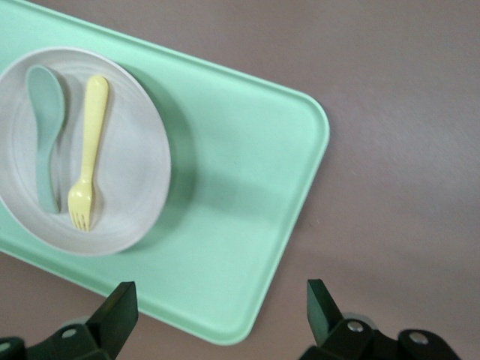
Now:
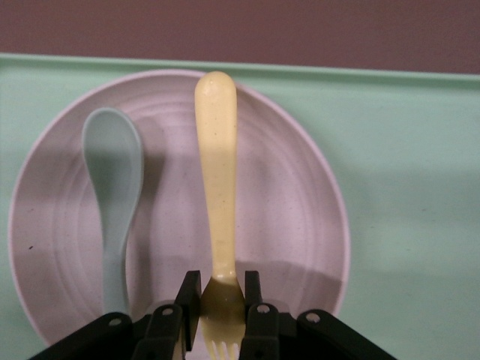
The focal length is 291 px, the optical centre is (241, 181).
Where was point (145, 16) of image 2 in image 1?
out of view
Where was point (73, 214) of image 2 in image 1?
[23, 126]
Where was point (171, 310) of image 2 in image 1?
on the gripper
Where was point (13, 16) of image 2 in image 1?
out of view
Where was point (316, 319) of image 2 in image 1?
on the gripper
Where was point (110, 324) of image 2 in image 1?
on the gripper
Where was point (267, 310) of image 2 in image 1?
on the gripper
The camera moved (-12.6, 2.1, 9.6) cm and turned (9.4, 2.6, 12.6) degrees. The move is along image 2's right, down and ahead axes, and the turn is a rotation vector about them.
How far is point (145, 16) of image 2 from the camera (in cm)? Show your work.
Same point in image 1: out of view, so can't triangulate
Depth ≈ 18.2 cm
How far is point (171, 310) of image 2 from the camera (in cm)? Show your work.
Same point in image 1: it moves with the camera, so can't triangulate
Depth ≈ 11.7 cm
